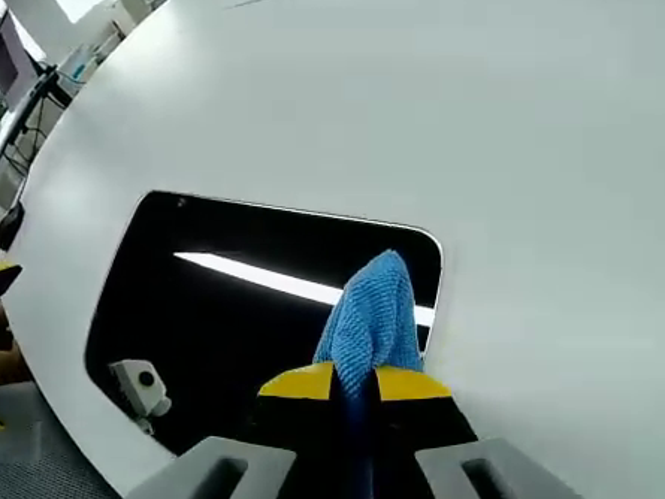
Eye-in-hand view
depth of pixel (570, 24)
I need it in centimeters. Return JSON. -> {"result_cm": 18.9}
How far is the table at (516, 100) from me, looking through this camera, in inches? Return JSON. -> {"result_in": 6.7}
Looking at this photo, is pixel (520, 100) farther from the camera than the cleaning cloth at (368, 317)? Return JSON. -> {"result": true}
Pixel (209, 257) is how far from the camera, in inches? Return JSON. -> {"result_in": 7.0}
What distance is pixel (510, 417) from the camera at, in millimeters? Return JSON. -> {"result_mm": 109}
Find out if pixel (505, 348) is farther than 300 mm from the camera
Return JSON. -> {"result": false}
